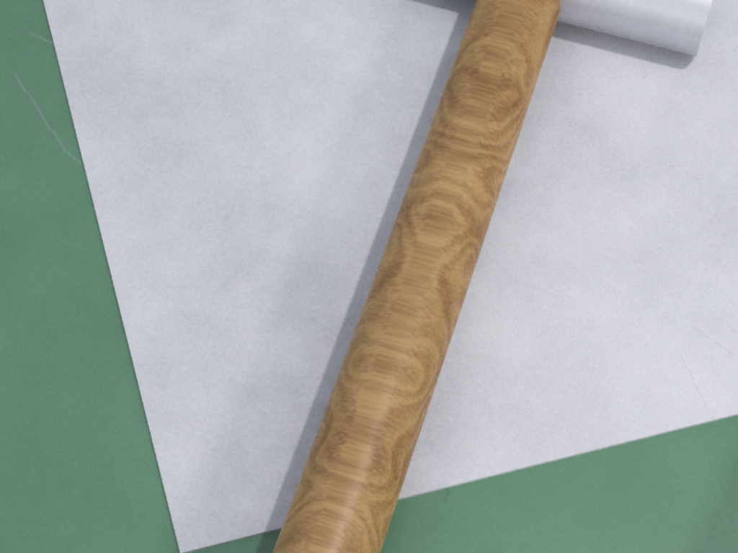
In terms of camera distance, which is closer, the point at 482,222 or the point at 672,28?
the point at 482,222

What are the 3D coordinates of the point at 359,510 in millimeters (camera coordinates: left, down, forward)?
(2, 57, 421)

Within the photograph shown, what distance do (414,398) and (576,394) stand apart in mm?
51

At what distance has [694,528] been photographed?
1.473 ft

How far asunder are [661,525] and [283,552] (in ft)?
0.33

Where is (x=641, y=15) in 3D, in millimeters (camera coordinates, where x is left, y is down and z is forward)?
(-81, -77, 516)

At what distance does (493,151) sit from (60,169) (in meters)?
0.12

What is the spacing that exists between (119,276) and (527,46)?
0.13 meters

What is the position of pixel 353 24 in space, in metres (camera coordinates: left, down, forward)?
(0.005, -0.077, 0.535)

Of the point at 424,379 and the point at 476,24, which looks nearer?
the point at 424,379

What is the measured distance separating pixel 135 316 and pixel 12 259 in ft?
0.13

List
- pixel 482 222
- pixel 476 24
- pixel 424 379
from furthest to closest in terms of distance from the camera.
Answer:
1. pixel 476 24
2. pixel 482 222
3. pixel 424 379

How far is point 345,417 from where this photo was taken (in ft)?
1.43

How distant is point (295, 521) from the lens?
1.382 ft

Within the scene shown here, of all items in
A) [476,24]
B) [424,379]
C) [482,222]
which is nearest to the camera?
[424,379]

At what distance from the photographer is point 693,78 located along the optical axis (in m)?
0.53

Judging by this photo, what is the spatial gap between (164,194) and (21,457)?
0.09 meters

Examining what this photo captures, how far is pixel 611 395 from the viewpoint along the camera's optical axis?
0.47 metres

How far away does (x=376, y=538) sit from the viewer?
42.3cm

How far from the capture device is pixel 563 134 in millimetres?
515

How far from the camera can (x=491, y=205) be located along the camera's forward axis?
480mm

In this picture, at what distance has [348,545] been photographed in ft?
1.37
